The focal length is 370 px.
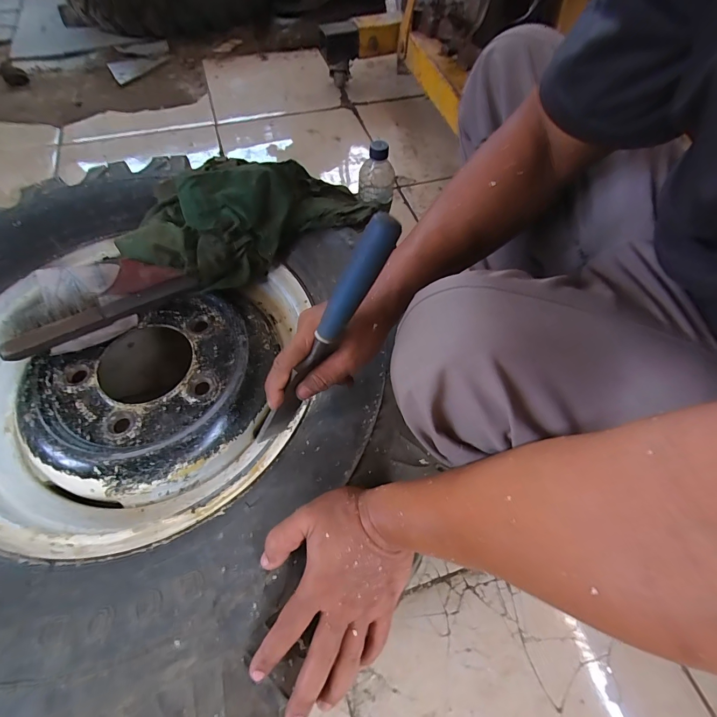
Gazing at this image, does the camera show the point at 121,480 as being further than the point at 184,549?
Yes

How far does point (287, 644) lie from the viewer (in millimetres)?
281

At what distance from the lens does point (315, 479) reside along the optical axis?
0.354 meters

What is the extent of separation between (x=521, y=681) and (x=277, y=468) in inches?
15.86

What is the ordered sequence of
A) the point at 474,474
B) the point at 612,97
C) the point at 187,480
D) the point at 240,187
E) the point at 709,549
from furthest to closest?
1. the point at 240,187
2. the point at 187,480
3. the point at 612,97
4. the point at 474,474
5. the point at 709,549

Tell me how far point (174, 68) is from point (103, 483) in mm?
1356

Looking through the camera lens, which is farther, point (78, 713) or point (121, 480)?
point (121, 480)

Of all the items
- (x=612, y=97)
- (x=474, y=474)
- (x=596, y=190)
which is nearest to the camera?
(x=474, y=474)

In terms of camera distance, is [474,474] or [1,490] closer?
[474,474]

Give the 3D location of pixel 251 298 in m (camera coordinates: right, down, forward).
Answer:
(-0.162, -0.091, 0.557)

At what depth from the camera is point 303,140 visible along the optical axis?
40.05 inches

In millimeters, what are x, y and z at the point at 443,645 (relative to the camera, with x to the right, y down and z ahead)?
(108, 361, 462)

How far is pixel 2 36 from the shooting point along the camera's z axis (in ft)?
4.463

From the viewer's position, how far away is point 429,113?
1114 millimetres

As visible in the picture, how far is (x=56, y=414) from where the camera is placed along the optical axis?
435mm

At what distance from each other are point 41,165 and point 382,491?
126.3 cm

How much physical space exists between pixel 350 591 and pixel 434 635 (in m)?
0.267

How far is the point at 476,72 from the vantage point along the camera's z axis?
423 mm

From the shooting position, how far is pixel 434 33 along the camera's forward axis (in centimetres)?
98.7

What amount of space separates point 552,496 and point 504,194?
0.265 m

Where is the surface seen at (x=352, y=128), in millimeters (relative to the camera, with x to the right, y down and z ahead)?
(-18, -664, 1062)

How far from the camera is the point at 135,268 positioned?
1.419 feet

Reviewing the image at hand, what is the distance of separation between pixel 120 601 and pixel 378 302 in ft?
1.087
